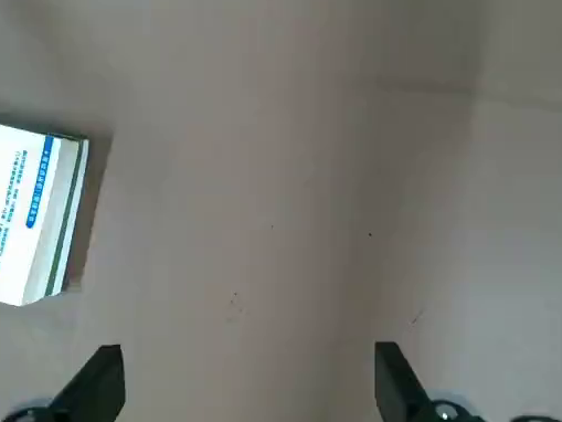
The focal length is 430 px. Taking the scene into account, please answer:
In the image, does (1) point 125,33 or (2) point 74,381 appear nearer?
(2) point 74,381

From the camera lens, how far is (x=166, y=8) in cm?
44.9

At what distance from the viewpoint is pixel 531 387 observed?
0.448 meters

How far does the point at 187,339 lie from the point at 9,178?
9.47 inches

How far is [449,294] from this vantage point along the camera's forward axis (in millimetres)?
447

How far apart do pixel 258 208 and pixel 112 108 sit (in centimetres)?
19.1

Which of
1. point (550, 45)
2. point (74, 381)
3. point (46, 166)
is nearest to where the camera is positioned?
point (74, 381)

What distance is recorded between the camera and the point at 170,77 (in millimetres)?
450

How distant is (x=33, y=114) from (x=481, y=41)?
48.4 centimetres

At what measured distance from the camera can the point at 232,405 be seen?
0.458 m

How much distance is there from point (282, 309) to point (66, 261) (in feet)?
0.778

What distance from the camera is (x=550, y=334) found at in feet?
1.461

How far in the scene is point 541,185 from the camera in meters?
0.441

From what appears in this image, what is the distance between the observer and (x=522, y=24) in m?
0.437

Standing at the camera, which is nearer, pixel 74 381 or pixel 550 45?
pixel 74 381

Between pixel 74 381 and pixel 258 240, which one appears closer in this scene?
pixel 74 381

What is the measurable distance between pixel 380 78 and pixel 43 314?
44.0cm

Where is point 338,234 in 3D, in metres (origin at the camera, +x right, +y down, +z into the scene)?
(0.060, 0.024, 0.449)

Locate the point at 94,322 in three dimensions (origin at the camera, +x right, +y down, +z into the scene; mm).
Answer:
(-201, 119, 460)

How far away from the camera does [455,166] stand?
0.443m

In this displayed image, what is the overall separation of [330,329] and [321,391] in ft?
0.217

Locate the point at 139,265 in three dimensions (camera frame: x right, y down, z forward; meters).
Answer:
(-0.151, 0.058, 0.457)

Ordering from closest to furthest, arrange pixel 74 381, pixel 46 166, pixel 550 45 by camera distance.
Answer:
pixel 74 381 < pixel 46 166 < pixel 550 45
